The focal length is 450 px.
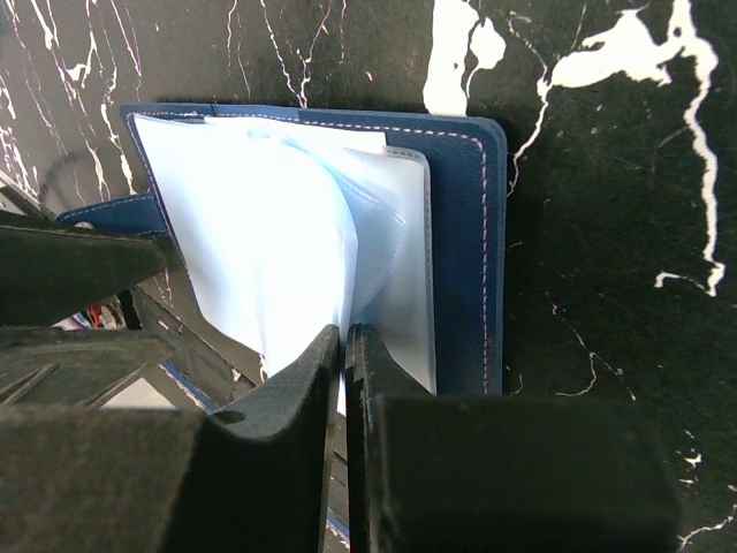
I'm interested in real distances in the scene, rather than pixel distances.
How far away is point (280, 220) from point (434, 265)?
0.057 m

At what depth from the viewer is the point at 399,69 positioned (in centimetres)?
10.4

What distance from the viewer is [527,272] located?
0.107 metres

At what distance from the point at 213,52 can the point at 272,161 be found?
0.041m

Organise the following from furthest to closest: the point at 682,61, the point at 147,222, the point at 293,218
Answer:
1. the point at 147,222
2. the point at 293,218
3. the point at 682,61

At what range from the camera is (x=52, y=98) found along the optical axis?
236mm

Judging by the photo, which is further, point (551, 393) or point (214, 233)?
point (214, 233)

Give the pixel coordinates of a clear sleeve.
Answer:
[288,230]

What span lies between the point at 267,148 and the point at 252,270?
53mm

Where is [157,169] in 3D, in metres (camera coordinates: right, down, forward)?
(-0.083, -0.043, 0.176)

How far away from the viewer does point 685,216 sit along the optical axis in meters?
0.081

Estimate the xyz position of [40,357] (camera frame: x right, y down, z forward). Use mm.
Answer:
(-104, 24, 142)

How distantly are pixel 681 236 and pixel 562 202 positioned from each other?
0.022 m

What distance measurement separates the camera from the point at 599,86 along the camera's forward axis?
0.264 ft

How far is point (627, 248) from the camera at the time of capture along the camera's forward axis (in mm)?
90

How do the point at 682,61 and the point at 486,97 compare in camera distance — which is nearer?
the point at 682,61

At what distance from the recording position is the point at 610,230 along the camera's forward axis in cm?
9.1

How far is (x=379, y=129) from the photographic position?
0.356 ft
